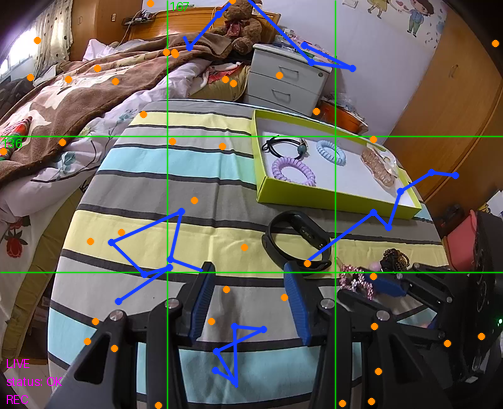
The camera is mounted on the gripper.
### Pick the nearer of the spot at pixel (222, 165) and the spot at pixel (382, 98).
The spot at pixel (222, 165).

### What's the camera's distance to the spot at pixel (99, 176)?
17.2 centimeters.

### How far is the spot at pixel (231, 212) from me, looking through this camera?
18.2 centimeters.

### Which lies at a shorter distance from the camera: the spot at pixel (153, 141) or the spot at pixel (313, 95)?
The spot at pixel (153, 141).

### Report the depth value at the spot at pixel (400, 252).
19.2 centimeters.

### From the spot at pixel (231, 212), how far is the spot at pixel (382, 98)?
149.9 centimeters.

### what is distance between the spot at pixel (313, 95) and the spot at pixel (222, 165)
88.5 centimeters.

